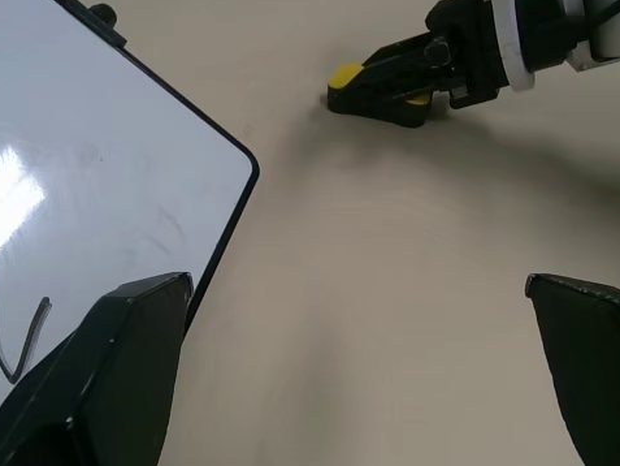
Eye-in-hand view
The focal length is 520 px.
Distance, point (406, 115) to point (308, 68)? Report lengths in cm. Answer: 9.6 cm.
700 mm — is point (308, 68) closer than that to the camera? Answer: Yep.
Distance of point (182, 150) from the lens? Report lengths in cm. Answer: 24.0 cm.
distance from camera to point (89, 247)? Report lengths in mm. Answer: 186 mm.
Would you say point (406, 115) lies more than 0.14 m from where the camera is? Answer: Yep.
